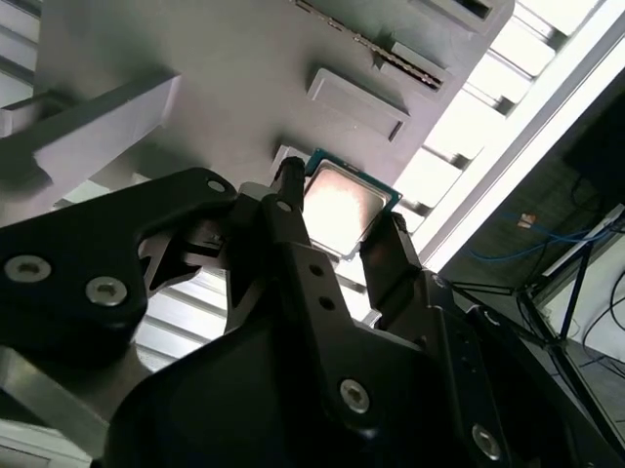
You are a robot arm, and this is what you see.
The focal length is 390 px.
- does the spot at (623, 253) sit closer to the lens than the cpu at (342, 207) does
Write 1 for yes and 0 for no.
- 0
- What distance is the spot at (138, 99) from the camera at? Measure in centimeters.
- about 17.7 cm
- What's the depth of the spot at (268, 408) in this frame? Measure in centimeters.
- about 6.3 cm
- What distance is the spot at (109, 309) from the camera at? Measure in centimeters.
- about 6.3 cm
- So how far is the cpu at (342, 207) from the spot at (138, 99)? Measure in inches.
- about 4.3 in
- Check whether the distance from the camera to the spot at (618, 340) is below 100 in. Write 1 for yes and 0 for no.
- 1
